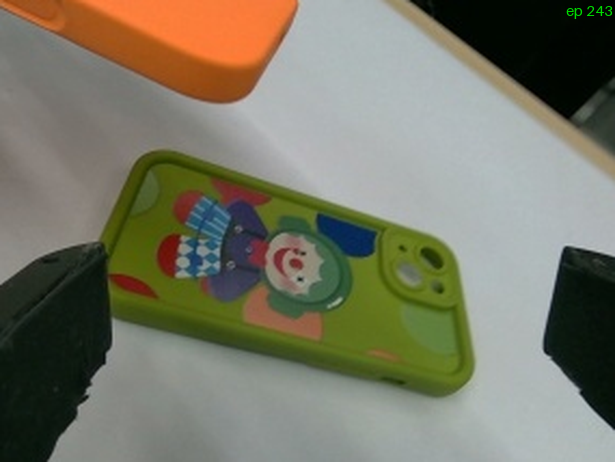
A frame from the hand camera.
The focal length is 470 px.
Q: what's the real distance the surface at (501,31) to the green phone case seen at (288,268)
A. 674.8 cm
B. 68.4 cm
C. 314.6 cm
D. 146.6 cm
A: D
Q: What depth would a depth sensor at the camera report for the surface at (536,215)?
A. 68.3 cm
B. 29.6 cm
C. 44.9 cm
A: B
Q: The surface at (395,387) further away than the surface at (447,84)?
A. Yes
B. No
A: B
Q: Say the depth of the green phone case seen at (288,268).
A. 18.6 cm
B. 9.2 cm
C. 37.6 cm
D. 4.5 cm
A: A
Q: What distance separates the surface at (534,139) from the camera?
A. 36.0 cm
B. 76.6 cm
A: A
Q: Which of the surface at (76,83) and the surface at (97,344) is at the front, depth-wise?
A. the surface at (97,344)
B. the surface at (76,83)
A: A
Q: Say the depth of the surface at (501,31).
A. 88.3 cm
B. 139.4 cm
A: B
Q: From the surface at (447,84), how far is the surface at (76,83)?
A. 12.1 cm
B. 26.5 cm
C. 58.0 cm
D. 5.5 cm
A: B
